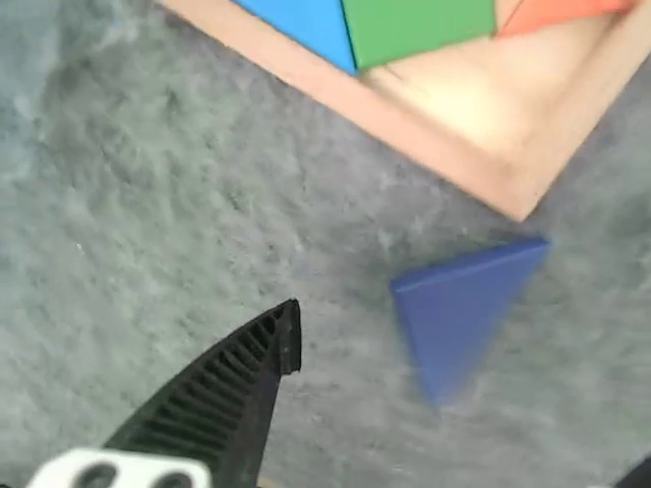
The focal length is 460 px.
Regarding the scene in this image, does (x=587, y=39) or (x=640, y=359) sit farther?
(x=640, y=359)

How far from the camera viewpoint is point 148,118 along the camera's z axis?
0.14m

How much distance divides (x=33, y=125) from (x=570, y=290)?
0.17 m

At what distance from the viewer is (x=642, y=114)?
5.31 inches

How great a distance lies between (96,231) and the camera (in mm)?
145

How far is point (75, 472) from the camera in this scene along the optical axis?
7.0 cm

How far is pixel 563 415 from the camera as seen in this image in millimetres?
163

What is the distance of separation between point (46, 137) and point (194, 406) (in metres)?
0.10

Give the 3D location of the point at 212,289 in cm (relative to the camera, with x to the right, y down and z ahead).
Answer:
(-3.5, 1.7, 15.1)

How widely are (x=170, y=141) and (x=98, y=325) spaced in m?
0.07

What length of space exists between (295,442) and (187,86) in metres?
0.12

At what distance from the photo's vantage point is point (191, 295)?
15.1cm

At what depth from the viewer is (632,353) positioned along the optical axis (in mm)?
157

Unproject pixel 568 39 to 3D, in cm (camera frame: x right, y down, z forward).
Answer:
(6.7, -5.4, 12.6)

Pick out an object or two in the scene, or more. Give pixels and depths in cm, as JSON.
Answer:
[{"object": "dark blue triangle", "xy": [464, 301], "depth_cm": 14.4}]

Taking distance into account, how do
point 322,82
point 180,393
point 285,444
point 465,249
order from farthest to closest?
point 285,444 → point 465,249 → point 322,82 → point 180,393

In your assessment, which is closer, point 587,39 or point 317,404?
point 587,39

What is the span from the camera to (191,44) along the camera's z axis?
12.9 cm
